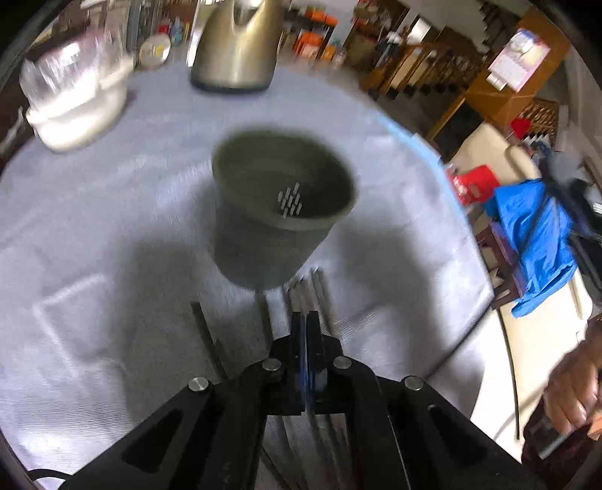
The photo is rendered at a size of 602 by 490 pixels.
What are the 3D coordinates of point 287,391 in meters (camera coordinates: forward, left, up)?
(0.068, 0.004, -0.044)

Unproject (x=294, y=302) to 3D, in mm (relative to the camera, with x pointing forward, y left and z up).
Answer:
(183, 5, -34)

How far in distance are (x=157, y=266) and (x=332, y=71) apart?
3.68 metres

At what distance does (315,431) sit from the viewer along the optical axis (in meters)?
0.14

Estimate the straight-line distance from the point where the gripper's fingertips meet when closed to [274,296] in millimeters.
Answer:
56

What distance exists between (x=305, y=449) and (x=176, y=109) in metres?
0.43

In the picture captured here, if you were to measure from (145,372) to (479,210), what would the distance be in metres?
1.68

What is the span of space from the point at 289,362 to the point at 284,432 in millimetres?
106

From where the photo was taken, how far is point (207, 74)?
0.29 m

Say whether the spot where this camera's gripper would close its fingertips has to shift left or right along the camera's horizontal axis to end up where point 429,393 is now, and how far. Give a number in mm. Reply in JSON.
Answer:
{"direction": "right", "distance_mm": 42}

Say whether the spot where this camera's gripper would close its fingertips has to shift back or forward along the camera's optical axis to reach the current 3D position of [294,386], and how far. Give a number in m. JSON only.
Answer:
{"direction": "back", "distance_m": 0.061}

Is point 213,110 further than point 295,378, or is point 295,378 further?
point 213,110

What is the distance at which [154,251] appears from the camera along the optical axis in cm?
16.5

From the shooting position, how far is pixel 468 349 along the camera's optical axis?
232 millimetres

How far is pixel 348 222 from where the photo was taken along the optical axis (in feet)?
0.81

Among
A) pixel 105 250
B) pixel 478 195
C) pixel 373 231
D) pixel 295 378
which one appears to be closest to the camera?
pixel 295 378

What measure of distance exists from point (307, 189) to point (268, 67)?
0.34 m

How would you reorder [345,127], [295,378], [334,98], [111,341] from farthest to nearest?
[334,98]
[345,127]
[111,341]
[295,378]

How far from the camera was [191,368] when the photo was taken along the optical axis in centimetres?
13.8

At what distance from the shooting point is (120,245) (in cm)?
15.5

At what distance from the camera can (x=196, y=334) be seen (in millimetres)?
150

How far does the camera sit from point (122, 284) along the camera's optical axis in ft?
0.47

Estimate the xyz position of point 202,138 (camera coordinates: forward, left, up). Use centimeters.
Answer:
(24.0, 12.1, 15.0)

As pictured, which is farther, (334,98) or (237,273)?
(334,98)

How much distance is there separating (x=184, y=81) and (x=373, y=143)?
1.257ft

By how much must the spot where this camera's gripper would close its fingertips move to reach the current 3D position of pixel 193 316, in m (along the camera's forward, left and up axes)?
(0.025, 0.078, -0.007)

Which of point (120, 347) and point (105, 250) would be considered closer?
point (120, 347)
